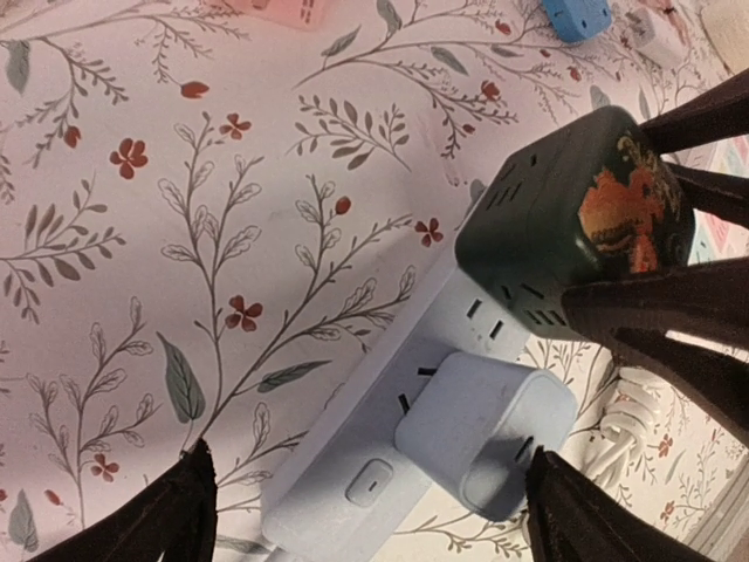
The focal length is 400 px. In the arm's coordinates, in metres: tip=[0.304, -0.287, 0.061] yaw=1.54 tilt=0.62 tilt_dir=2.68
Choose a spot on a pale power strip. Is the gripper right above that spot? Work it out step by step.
Pale power strip: at (341, 459)
Where the gripper would land: (347, 446)
Gap right in the image ≈ -0.003 m
Gap up in the image ≈ -0.005 m
Image right, in the arm's axes = (cos(yaw), sin(yaw)) = (cos(1.54), sin(1.54)) = (0.031, 1.000)
Image up, in the arm's axes = (-sin(yaw), cos(yaw)) = (-1.000, 0.031)
Move = gap right * image right + gap up * image up = -0.003 * (0.031, 1.000) + (-0.005) * (-1.000, 0.031) = (0.005, -0.003) m
New position = tip + move = (0.304, -0.287) + (0.005, -0.003) = (0.309, -0.290) m
Distance to move = sqrt(0.005^2 + (-0.003)^2) = 0.006 m
Lined up (within 0.02 m)? 0.006 < 0.02, so yes
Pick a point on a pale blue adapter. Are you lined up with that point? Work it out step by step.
Pale blue adapter: at (485, 434)
Where the gripper would land: (347, 446)
Gap right in the image ≈ 0.026 m
Gap up in the image ≈ 0.012 m
Image right, in the arm's axes = (cos(yaw), sin(yaw)) = (cos(1.54), sin(1.54)) = (0.031, 1.000)
Image up, in the arm's axes = (-sin(yaw), cos(yaw)) = (-1.000, 0.031)
Move = gap right * image right + gap up * image up = 0.026 * (0.031, 1.000) + 0.012 * (-1.000, 0.031) = (-0.011, 0.026) m
New position = tip + move = (0.304, -0.287) + (-0.011, 0.026) = (0.293, -0.261) m
Distance to move = sqrt((-0.011)^2 + 0.026^2) = 0.028 m
Lined up (within 0.02 m)? 0.028 >= 0.02, so no
